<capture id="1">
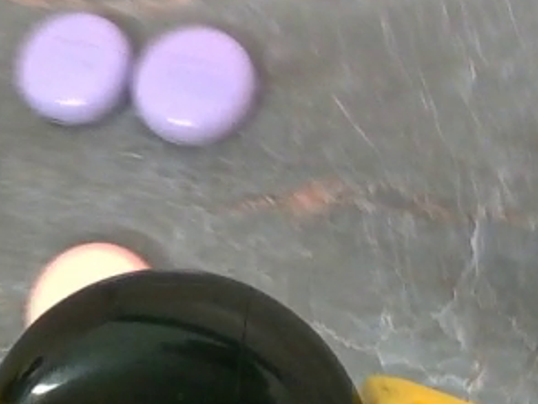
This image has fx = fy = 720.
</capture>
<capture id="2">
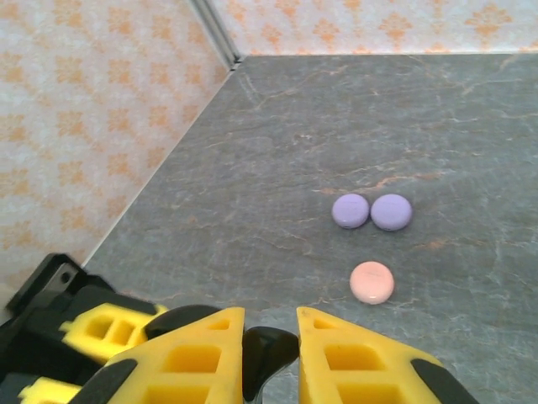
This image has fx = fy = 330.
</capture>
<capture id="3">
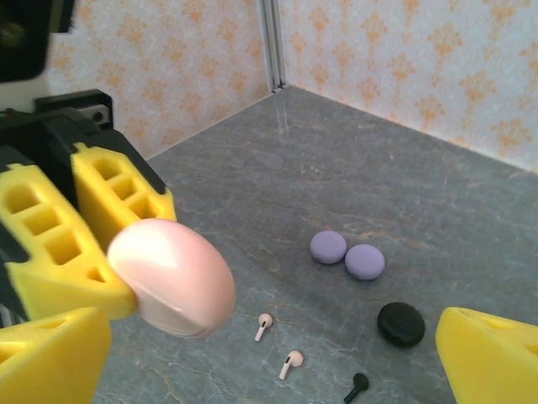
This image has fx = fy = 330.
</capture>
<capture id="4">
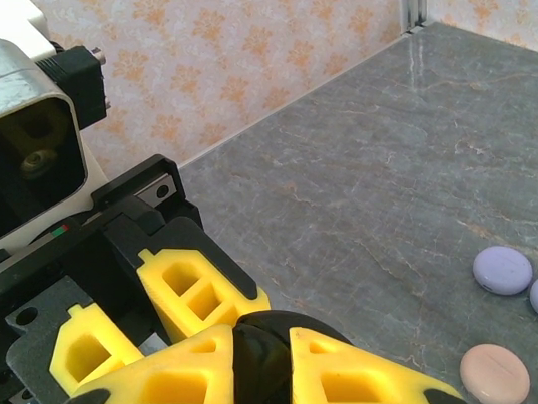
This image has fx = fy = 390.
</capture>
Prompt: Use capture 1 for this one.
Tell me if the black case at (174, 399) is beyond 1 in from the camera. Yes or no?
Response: Yes

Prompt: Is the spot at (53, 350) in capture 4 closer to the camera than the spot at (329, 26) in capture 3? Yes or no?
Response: Yes

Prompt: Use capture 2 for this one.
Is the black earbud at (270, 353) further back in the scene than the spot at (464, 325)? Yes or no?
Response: No

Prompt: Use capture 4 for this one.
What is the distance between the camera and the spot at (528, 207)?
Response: About 16.7 in

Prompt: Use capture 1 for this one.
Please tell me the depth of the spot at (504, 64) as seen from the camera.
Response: About 11.4 in

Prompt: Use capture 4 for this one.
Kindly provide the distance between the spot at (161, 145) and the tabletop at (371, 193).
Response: About 15.7 in

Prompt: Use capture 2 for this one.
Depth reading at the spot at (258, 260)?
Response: About 18.5 in

